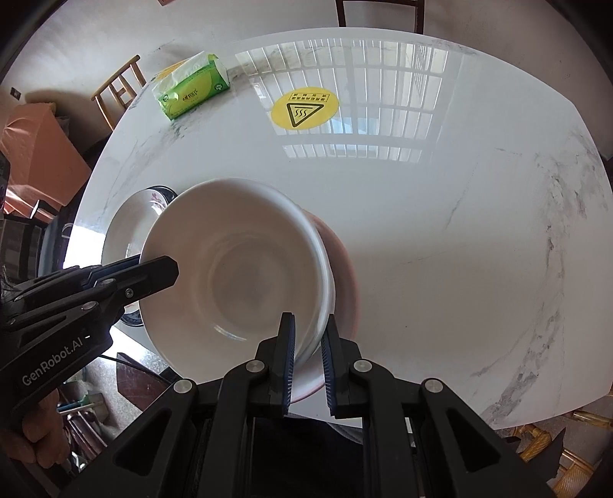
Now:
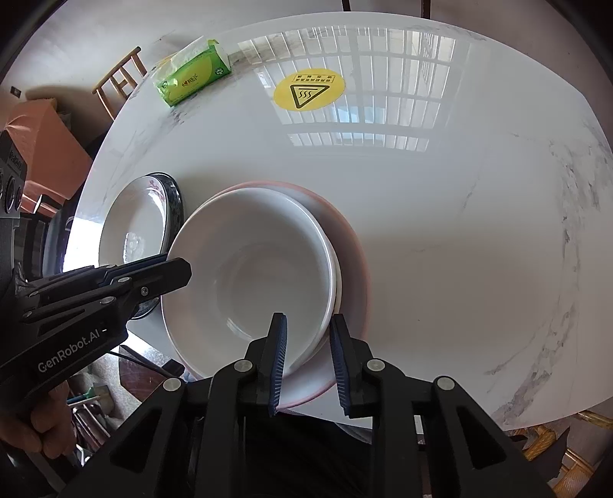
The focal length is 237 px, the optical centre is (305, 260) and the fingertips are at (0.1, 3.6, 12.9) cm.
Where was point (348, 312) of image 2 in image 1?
[339, 314]
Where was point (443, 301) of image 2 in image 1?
[431, 307]
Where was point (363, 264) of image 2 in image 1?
[350, 270]
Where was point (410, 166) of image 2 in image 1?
[401, 176]
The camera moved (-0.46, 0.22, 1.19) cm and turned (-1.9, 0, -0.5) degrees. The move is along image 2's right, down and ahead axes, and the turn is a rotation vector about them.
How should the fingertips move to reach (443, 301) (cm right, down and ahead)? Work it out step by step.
Match in image 1: (431, 307)
Lens distortion: too large to triangulate
Estimated depth ≈ 18.4 cm
Right of the camera ≈ 12.4 cm
Down from the camera ≈ 3.7 cm
Offset = (right, down, depth) − fingertips = (12.4, 3.7, 18.4) − (0.1, 3.6, 12.9) = (12.3, 0.1, 5.5) cm
Between the fingers? no
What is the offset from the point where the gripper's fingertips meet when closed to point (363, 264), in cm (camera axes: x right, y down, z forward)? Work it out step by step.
Match in image 1: (350, 270)
Lens distortion: small
Without the rotation = (350, 270) rotated by (1.9, 0, 0.5) degrees = (350, 263)
Disparity in x = 350 − 363 = -13 px
Pixels from centre = 350 − 305 = 45 px
Depth = (focal length × move right − pixels from centre × move ahead) / disparity = (237 × (-0.46) − 45 × 1.19) / (-13) = (-109.02 − 53.55) / (-13) = -162.57 / (-13) = 12.5 cm
Right of the camera = (x − centre x) × depth / focal length = (363 − 305) × 12.5 / 237 = 3.1 cm
Down from the camera = (y − centre y) × depth / focal length = (264 − 260) × 12.5 / 237 = 0.2 cm
Offset = (right, down, depth) − fingertips = (3.1, 0.2, 12.5) − (0.1, 3.6, 12.9) = (3.0, -3.4, -0.4) cm
Between the fingers? no
